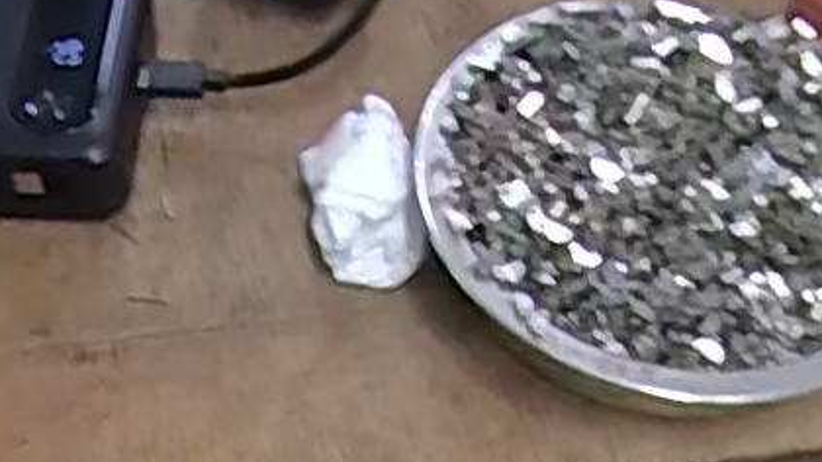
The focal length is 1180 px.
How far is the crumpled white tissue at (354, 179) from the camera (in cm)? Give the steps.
Edges: (363, 97), (400, 287)
Real size ≈ 4.8 cm
Size in pixels = √((400 - 363)² + (287 - 97)²) = 194 px
Depth = focal length · real size / size in pixels = 1180 · 4.8 / 194 = 29.2 cm
